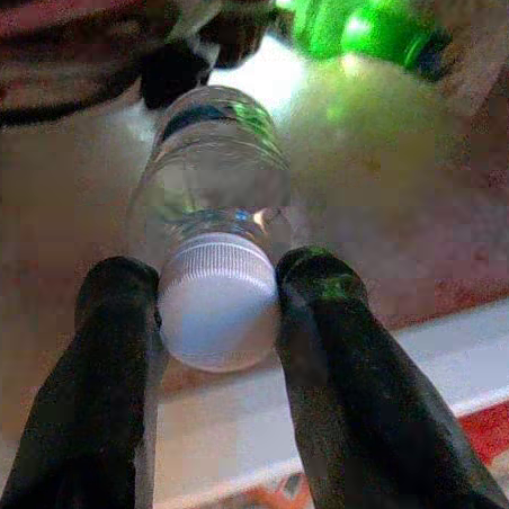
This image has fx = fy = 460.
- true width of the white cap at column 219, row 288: 23 mm
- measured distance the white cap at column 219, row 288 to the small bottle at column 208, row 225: 23 mm
